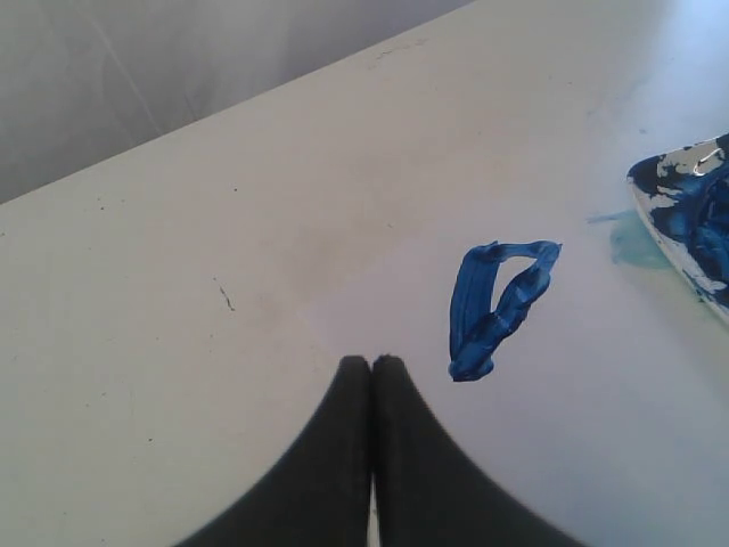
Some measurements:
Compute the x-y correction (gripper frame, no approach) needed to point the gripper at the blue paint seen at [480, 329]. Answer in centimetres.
right 8.0 centimetres; down 11.8 centimetres

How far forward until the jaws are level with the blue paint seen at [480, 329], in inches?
9.6 inches

